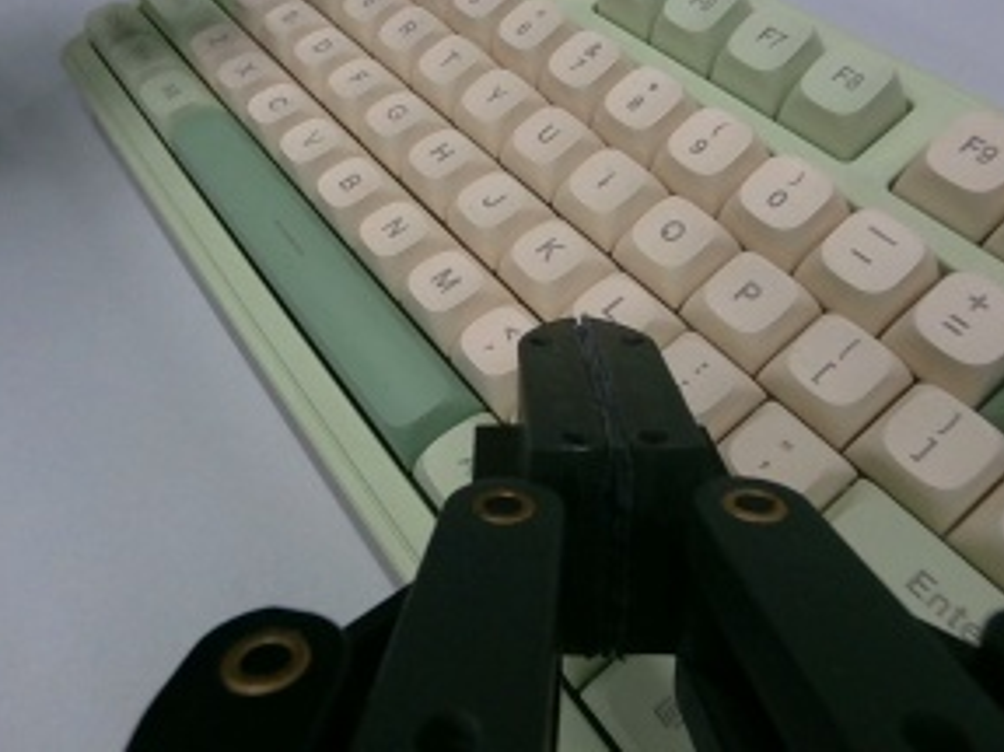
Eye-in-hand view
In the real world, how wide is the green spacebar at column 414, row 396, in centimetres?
1.8 cm
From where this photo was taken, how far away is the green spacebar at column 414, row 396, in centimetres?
13.9 cm
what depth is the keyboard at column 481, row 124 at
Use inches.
6.8 in
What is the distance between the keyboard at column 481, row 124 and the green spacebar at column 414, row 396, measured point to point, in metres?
0.070 m
